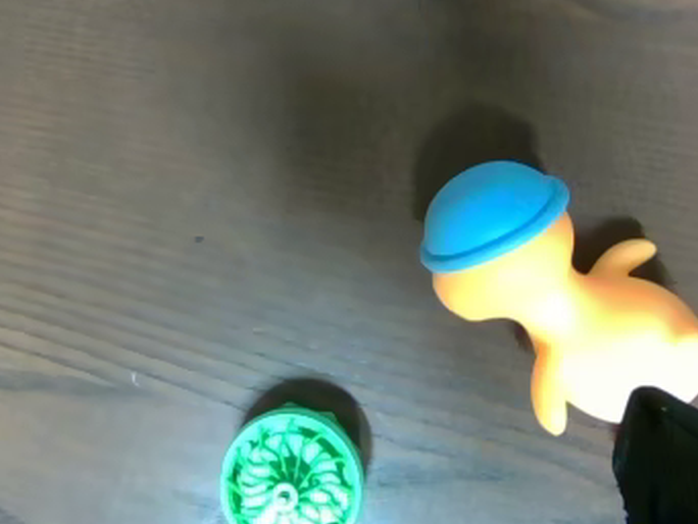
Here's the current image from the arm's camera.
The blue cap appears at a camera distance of 8 inches.
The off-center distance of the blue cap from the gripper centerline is 3 inches to the right.
